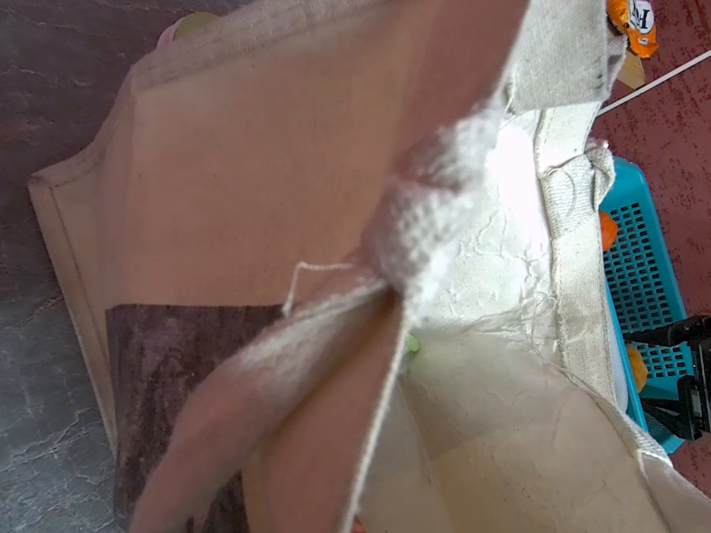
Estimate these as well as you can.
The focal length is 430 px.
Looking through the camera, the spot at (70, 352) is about 24.5 centimetres away.
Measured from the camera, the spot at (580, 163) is 25.9 centimetres away.
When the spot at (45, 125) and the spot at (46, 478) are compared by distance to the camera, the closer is the spot at (46, 478).
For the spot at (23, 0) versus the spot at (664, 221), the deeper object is the spot at (664, 221).
